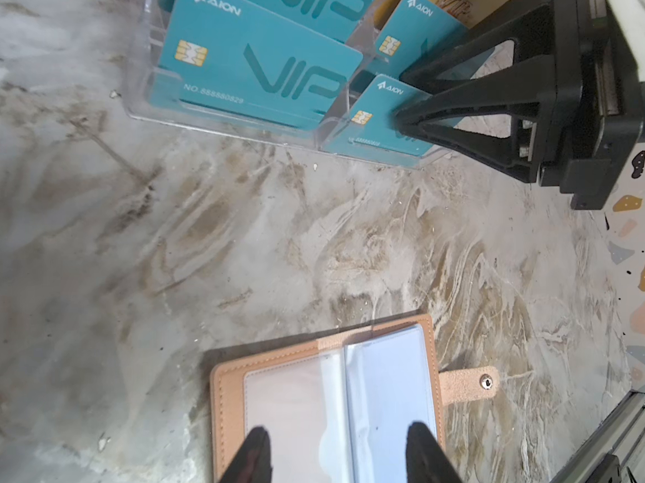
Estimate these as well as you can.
**Question:** What's the distance from my viewpoint to the chip-bearing teal card at [254, 65] (millimetres)? Leave out the unit.
**Answer:** 165

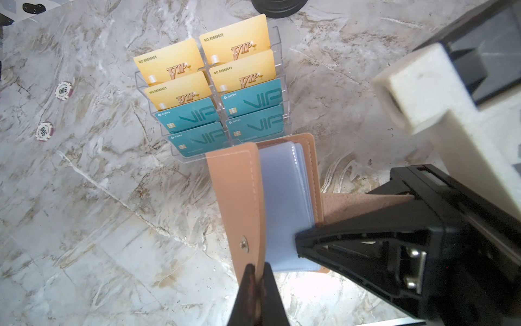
**Question:** What's the distance from my viewpoint to the chip-bearing teal card at [259, 96] (millimetres)? Leave out the unit.
**Answer:** 263

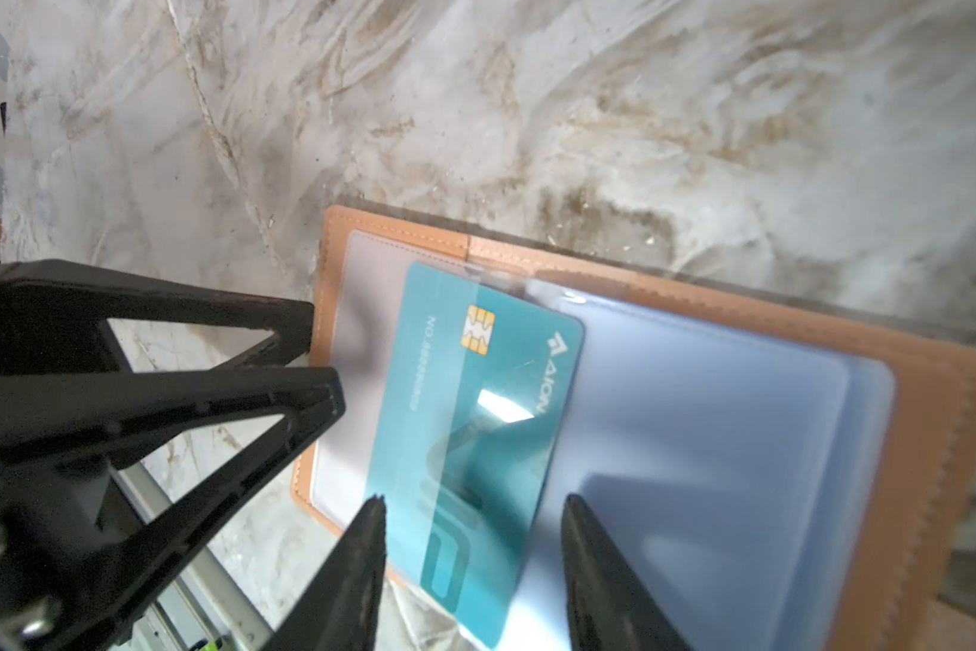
**Question:** What's the distance from my viewpoint to the teal credit card (millimetres)? Leave out the unit.
**Answer:** 106

